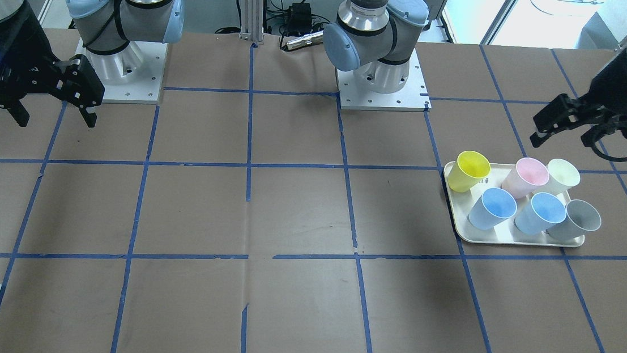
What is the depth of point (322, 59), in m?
1.163
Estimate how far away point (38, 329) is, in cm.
76.2
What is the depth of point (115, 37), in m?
0.952
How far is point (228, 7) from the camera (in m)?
2.303
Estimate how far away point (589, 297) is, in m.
0.841
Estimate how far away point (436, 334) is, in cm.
78.8
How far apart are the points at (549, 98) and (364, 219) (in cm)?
70.4
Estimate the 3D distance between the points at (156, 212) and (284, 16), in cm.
172.9
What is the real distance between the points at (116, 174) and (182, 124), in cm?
20.9
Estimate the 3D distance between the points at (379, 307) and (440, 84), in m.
0.691
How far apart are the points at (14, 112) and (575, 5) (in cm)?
346.2
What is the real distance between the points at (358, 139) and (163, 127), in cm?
50.7
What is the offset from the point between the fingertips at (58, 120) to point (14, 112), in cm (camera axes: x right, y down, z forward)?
-4.1, -0.5, -2.9
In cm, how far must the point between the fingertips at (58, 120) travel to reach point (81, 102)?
7.3
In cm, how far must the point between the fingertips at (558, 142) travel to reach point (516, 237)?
34.2
